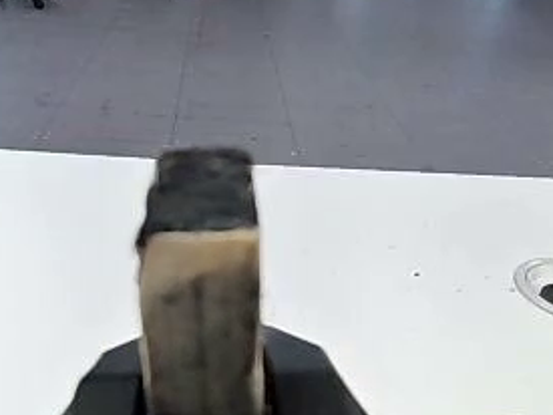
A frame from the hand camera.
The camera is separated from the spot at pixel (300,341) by eight centimetres.
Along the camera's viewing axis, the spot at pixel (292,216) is thirty-seven centimetres out.
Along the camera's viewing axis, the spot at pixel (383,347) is twenty-six centimetres out.
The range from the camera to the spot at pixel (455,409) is twenty-three centimetres.
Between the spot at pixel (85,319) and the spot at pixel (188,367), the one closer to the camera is the spot at pixel (188,367).
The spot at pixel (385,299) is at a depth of thirty centimetres.
